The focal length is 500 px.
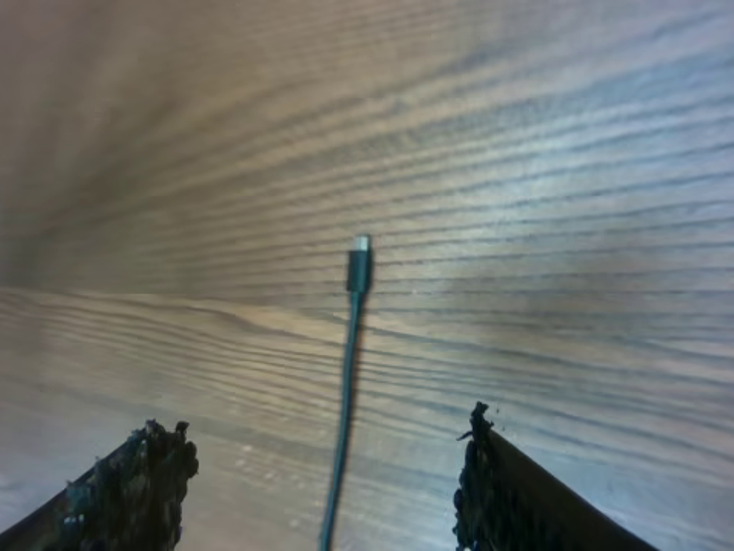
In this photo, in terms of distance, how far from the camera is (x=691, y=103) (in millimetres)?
188

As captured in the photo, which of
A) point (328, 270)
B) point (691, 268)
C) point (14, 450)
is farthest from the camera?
point (14, 450)

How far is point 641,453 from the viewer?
204 mm

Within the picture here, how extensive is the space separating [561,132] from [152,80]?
235 mm

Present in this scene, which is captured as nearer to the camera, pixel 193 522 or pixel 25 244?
pixel 193 522

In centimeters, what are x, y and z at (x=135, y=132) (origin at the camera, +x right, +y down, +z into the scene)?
(-14.6, -9.0, 30.1)

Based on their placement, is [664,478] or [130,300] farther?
[130,300]

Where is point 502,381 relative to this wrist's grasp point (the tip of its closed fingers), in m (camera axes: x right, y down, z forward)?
(0.066, 0.012, 0.129)

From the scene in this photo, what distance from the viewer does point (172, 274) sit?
0.975ft

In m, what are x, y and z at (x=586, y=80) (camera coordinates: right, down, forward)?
(0.086, -0.077, 0.200)

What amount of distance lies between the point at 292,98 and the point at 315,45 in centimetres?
2.8

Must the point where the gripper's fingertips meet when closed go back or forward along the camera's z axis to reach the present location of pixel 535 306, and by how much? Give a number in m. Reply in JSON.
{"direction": "forward", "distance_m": 0.120}

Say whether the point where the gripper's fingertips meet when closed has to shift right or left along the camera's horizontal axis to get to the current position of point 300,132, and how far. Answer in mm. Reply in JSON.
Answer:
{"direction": "left", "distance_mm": 27}

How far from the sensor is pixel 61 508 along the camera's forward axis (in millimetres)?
59

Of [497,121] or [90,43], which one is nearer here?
[497,121]

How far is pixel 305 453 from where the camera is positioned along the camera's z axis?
0.27 metres

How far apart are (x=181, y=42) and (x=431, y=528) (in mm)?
296

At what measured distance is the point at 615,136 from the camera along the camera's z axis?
0.650 ft

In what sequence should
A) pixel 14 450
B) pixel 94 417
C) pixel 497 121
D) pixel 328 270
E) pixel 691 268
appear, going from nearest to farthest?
1. pixel 691 268
2. pixel 497 121
3. pixel 328 270
4. pixel 94 417
5. pixel 14 450

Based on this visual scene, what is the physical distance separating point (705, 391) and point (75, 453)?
387 millimetres

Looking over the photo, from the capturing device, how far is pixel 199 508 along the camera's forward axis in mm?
304

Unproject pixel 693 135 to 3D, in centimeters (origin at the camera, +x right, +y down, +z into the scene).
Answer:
(11.8, -5.1, 18.8)

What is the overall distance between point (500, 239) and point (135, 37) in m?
0.25

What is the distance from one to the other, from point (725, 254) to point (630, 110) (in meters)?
0.06

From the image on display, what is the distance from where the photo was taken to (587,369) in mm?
209

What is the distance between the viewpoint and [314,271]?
257 mm

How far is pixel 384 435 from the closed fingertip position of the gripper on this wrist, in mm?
161
